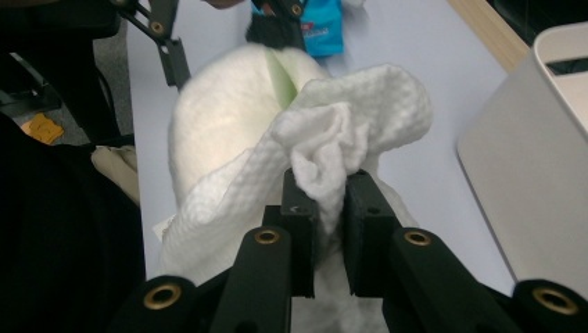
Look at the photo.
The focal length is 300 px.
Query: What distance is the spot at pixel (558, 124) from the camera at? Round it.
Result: 22 cm
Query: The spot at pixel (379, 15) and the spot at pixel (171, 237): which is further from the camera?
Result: the spot at pixel (379, 15)
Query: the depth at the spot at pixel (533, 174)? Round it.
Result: 25 cm
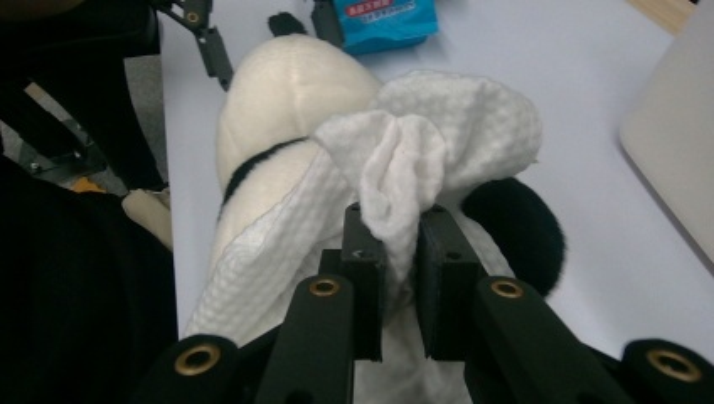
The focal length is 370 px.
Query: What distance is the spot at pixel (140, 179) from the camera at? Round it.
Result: 56 cm
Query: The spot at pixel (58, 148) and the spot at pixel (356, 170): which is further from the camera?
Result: the spot at pixel (58, 148)
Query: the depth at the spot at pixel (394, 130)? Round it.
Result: 10 cm
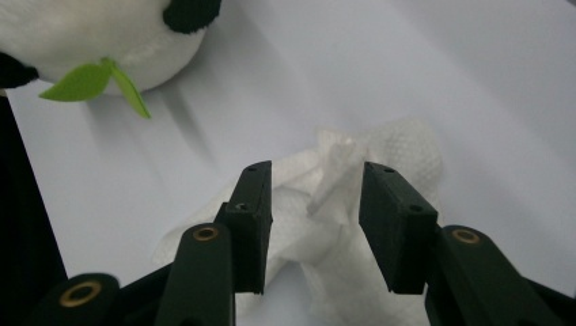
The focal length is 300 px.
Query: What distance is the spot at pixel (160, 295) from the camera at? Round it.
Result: 6 cm
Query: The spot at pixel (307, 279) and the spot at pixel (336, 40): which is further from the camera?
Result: the spot at pixel (336, 40)
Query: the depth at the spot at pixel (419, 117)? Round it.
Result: 17 cm
